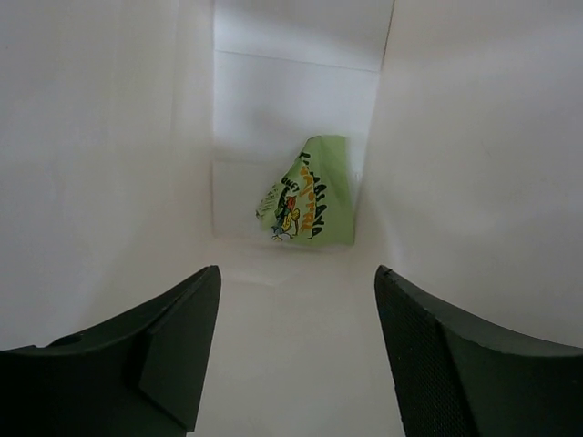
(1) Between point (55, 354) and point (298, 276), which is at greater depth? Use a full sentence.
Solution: Looking at point (55, 354) and point (298, 276), the one further back is point (298, 276).
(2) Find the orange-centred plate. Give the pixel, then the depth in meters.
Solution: I don't see any orange-centred plate in this image.
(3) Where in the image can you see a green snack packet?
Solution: (310, 205)
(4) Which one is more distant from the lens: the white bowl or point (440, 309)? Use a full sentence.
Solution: No white bowl in view, so I can't say.
